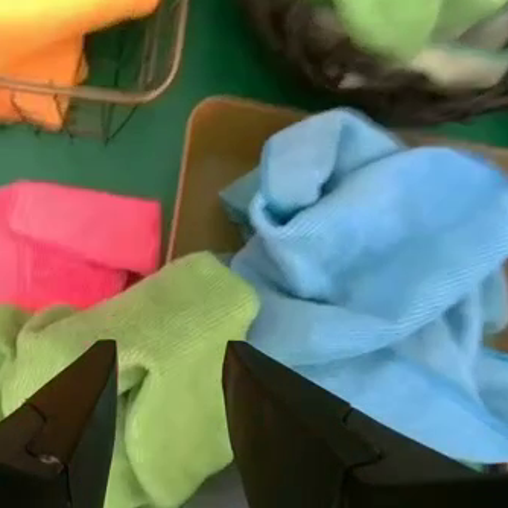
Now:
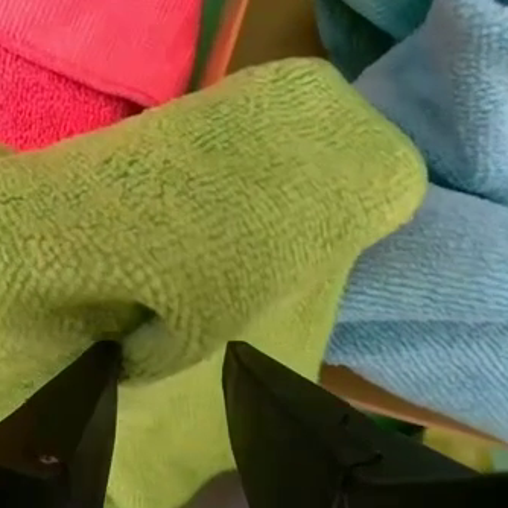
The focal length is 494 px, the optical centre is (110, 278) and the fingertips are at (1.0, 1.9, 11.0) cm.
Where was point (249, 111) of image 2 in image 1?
[173, 282]
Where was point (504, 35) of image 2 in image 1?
[280, 236]
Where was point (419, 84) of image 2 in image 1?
[266, 252]
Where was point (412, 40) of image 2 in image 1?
[256, 234]
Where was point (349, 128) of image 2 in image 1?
[219, 286]
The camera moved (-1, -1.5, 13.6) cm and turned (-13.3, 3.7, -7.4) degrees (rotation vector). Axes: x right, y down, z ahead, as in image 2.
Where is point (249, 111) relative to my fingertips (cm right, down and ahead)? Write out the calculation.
Same point in image 1: (173, 282)
Lens distortion: small
Without the rotation = (173, 282) rotated by (13.3, -3.7, 7.4) degrees = (148, 172)
Shift in x = 148 - 249 = -101 px
Pixels from centre = 148 - 110 = 38 px
Depth = (focal length · move right - pixels from centre · move ahead) / shift = (494 · (-1) - 38 · 13.6) / (-101) = (-494 - 516.8) / (-101) = -1010.8 / (-101) = 10.0 cm
Right of the camera = (x - centre x) · depth / focal length = (249 - 110) · 10.0 / 494 = 2.8 cm
Down from the camera = (y - centre y) · depth / focal length = (111 - 278) · 10.0 / 494 = -3.4 cm
From the fingertips = (right, down, depth) - fingertips = (2.8, -3.4, 10.0) - (1.0, 1.9, 11.0) = (1.8, -5.3, -1.0) cm
Would the fingertips close on that exact spot? no
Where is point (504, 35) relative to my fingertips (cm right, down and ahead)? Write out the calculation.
Same point in image 1: (280, 236)
Lens distortion: small
Without the rotation = (280, 236) rotated by (13.3, -3.7, 7.4) degrees = (263, 140)
Shift in x = 263 - 504 = -241 px
Pixels from centre = 263 - 110 = 153 px
Depth = (focal length · move right - pixels from centre · move ahead) / shift = (494 · (-1) - 153 · 13.6) / (-241) = (-494 - 2080.8) / (-241) = -2574.8 / (-241) = 10.7 cm
Right of the camera = (x - centre x) · depth / focal length = (504 - 110) · 10.7 / 494 = 8.5 cm
Down from the camera = (y - centre y) · depth / focal length = (35 - 278) · 10.7 / 494 = -5.3 cm
From the fingertips = (right, down, depth) - fingertips = (8.5, -5.3, 10.7) - (1.0, 1.9, 11.0) = (7.5, -7.2, -0.3) cm
Would the fingertips close on that exact spot? no
